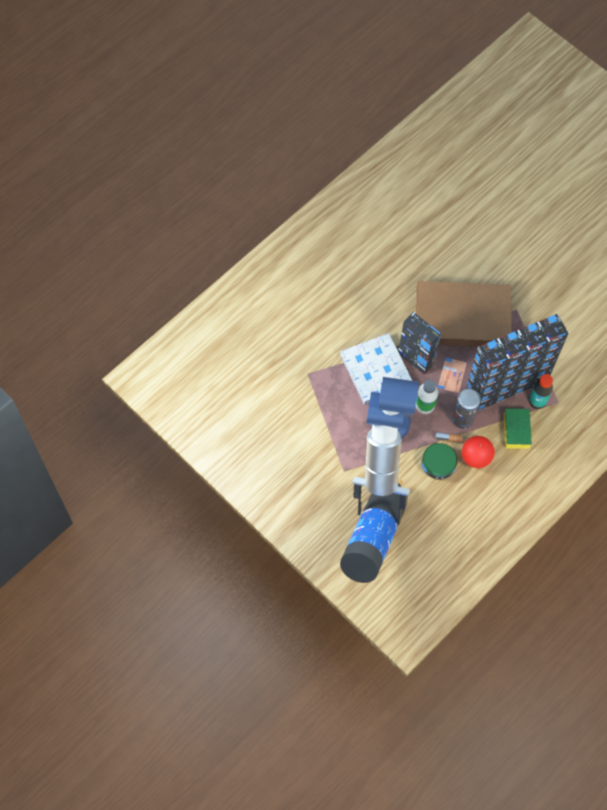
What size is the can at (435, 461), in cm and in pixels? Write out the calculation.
True size ≈ 8.6 cm
Edges: (421, 461), (457, 461)
Apparent size = 457 − 421 = 36 px
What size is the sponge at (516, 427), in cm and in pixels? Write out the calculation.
True size ≈ 9.8 cm
Edges: (516, 409), (518, 448)
Apparent size = √((518 − 516)² + (448 − 409)²) = 39 px
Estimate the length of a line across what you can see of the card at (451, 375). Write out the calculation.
True size ≈ 8.2 cm
Edges: (448, 390), (456, 360)
Apparent size = √((456 − 448)² + (390 − 360)²) = 31 px
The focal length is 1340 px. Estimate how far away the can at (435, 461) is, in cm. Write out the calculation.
Distance from the camera = focal length × true size ÷ apparent size = 1340 × 8.6 ÷ 36 = 320.1 cm
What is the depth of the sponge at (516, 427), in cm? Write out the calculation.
Distance from the camera = focal length × true size ÷ apparent size = 1340 × 9.8 ÷ 39 = 336.7 cm
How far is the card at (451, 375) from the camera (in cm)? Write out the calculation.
Distance from the camera = focal length × true size ÷ apparent size = 1340 × 8.2 ÷ 31 = 354.5 cm
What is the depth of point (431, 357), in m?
3.273
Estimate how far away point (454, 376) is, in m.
3.340
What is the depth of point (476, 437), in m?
3.214
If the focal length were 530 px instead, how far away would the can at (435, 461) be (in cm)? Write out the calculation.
Distance from the camera = focal length × true size ÷ apparent size = 530 × 8.6 ÷ 36 = 126.6 cm
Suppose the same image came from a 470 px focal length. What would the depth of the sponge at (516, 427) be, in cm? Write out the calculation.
Distance from the camera = focal length × true size ÷ apparent size = 470 × 9.8 ÷ 39 = 118.1 cm
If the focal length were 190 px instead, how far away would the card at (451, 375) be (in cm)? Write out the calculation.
Distance from the camera = focal length × true size ÷ apparent size = 190 × 8.2 ÷ 31 = 50.3 cm
